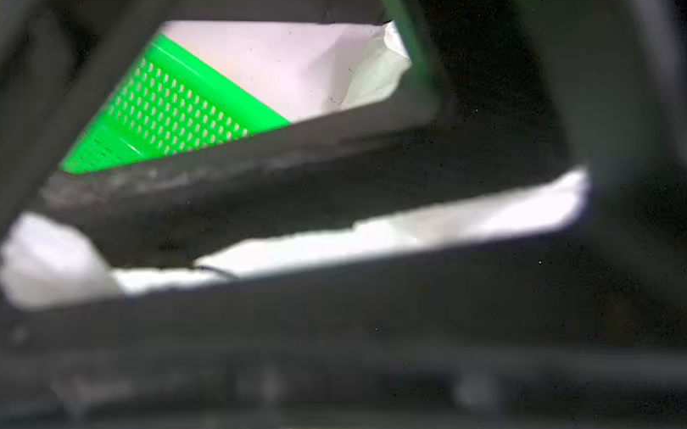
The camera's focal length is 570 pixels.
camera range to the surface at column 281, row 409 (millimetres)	47
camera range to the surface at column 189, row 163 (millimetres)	71
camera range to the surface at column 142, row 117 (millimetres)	437
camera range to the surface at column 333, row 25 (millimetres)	619
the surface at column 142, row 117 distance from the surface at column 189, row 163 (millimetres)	399
